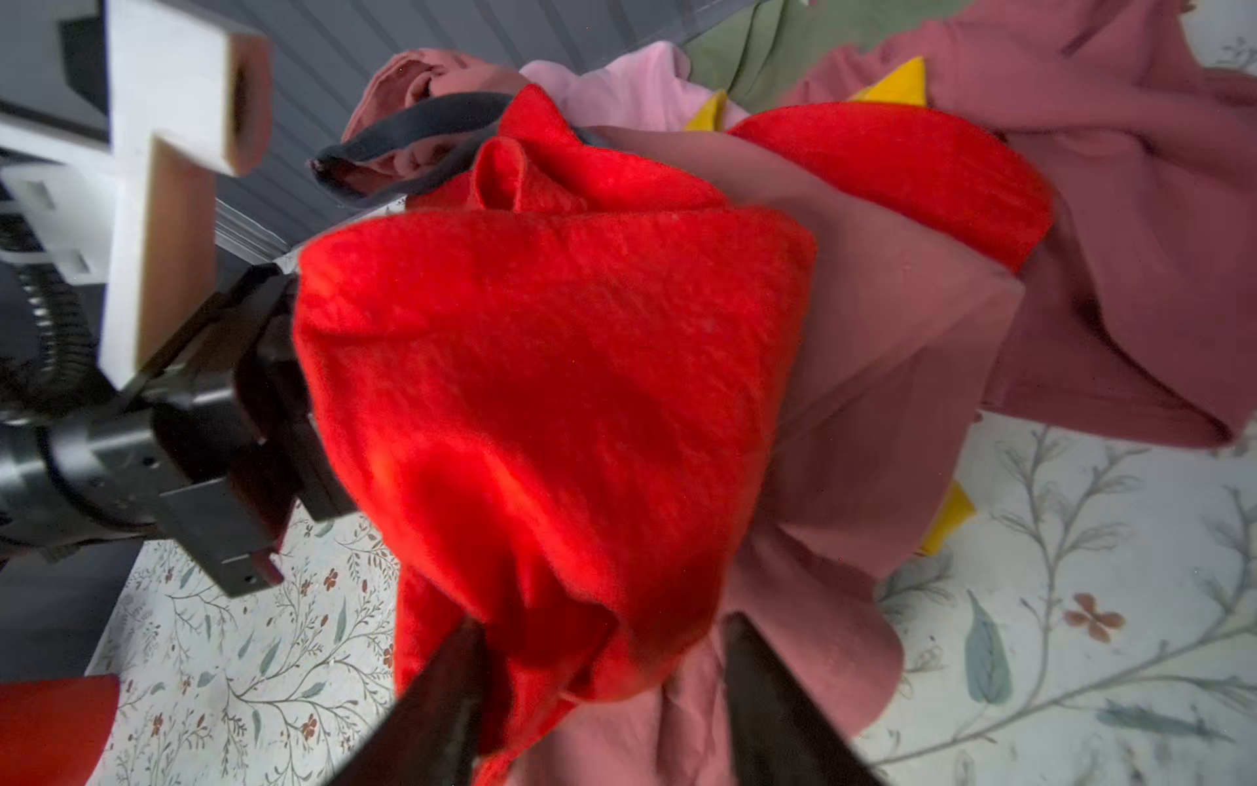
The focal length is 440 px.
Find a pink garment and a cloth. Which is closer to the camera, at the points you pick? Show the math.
Pink garment: at (1128, 355), depth ≈ 16.5 cm
Cloth: at (547, 336), depth ≈ 9.2 cm
Comparison: 9.2 < 16.5
Closer: cloth
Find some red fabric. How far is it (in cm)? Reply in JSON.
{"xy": [914, 159], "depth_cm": 16.6}
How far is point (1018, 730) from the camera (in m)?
0.154
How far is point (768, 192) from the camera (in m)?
0.164
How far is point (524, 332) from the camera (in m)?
0.091
